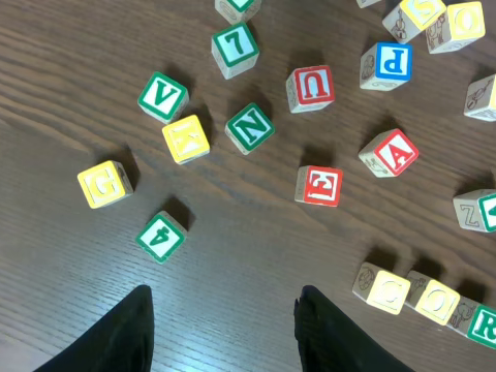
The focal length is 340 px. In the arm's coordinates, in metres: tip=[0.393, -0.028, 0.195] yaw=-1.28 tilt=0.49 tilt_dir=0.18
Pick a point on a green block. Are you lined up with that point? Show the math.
Green block: pixel (487, 331)
Going straight down, the gripper lands at: (207, 230)
Offset right in the picture: about 0.232 m
Offset up in the picture: about -0.078 m
Picture right, in the arm's axes = (cos(yaw), sin(yaw)) = (cos(-1.28), sin(-1.28)) = (0.287, -0.958)
Picture up, in the arm's axes = (-sin(yaw), cos(yaw)) = (0.958, 0.287)
Move = offset right * picture right + offset up * picture up = 0.232 * (0.287, -0.958) + (-0.078) * (0.958, 0.287) = (-0.008, -0.245) m
Goal = tip + move = (0.393, -0.028) + (-0.008, -0.245) = (0.385, -0.273) m
Distance to move = sqrt((-0.008)^2 + (-0.245)^2) = 0.245 m
Lined up (within 0.02 m)? 0.245 >= 0.02, so no
